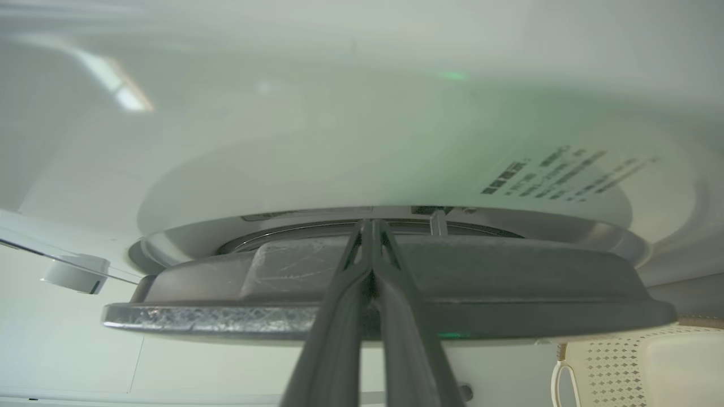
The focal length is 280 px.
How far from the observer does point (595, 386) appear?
1.287 ft

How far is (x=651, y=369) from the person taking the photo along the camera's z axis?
362 millimetres

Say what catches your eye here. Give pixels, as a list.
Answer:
- glossy black round door [508,282]
